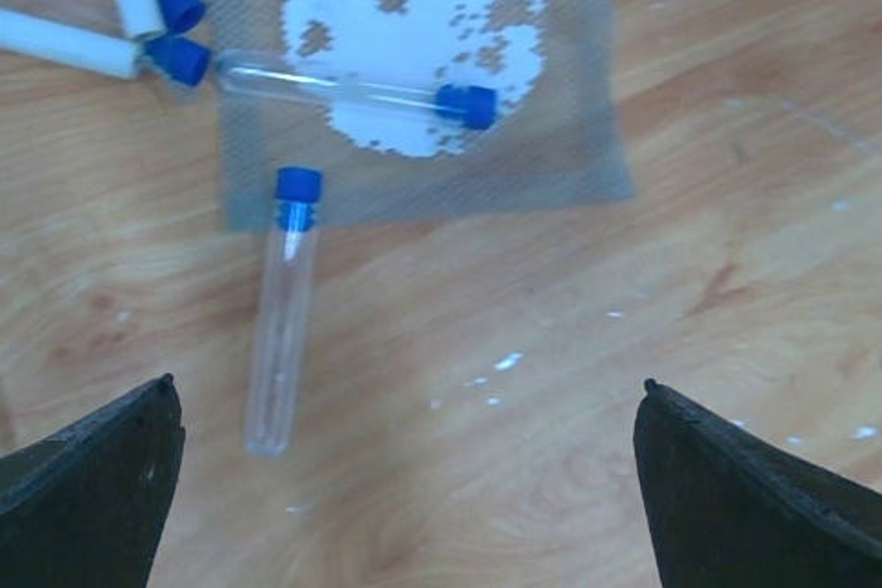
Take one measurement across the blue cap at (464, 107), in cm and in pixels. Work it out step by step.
Actual size ~ 1.8 cm
Opposite edges: (437, 107), (495, 107)
Size in the image = 495 - 437 = 58 px
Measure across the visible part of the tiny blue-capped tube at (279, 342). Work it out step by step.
Actual size ~ 8.5 cm
Opposite edges: (266, 455), (301, 168)
Size in the image = sqrt((301 - 266)**2 + (455 - 168)**2) = 289 px
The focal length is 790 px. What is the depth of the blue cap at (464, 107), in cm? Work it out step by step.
Depth = focal length * actual size / size in the image = 790 * 1.8 / 58 = 24.5 cm
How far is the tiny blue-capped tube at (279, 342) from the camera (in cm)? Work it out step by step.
Depth = focal length * actual size / size in the image = 790 * 8.5 / 289 = 23.2 cm
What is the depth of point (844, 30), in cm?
26.9
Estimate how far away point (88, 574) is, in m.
0.10
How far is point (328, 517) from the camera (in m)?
0.24
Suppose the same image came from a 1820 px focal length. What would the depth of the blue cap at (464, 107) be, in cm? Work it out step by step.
Depth = focal length * actual size / size in the image = 1820 * 1.8 / 58 = 56.5 cm
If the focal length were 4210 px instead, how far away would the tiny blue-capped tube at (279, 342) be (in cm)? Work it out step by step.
Depth = focal length * actual size / size in the image = 4210 * 8.5 / 289 = 123.8 cm
